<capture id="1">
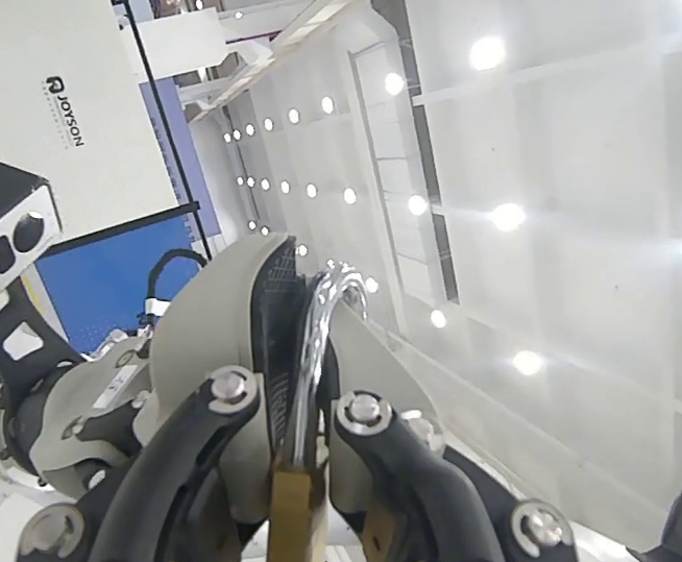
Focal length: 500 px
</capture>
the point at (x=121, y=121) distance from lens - 1.93 metres
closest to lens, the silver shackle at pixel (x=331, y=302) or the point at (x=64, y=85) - The silver shackle at pixel (x=331, y=302)
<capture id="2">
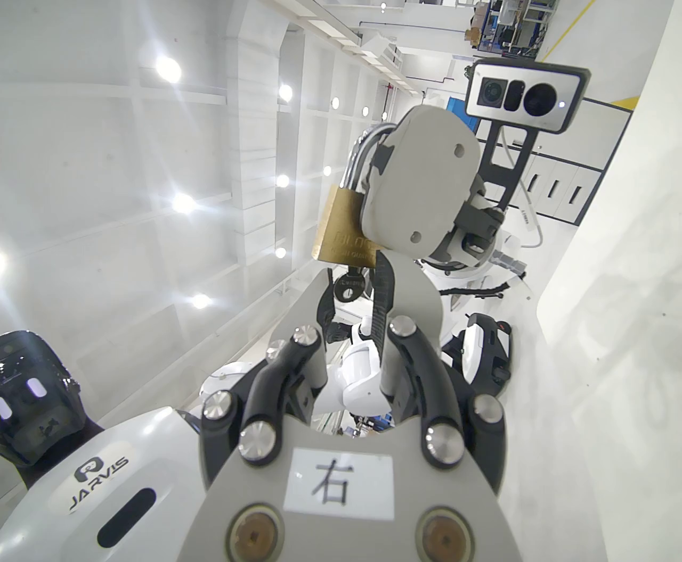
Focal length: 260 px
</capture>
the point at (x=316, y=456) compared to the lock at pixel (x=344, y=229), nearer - The point at (x=316, y=456)
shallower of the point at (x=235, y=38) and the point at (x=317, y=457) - The point at (x=317, y=457)
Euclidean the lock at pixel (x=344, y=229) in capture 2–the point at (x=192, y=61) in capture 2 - 3.76 metres
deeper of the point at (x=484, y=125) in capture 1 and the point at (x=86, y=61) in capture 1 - The point at (x=484, y=125) in capture 1
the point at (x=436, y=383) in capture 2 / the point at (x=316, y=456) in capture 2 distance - 0.04 metres
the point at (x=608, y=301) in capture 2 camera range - 0.29 metres
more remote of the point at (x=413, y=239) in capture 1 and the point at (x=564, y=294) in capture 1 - The point at (x=413, y=239) in capture 1
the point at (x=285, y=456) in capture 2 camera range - 0.06 metres
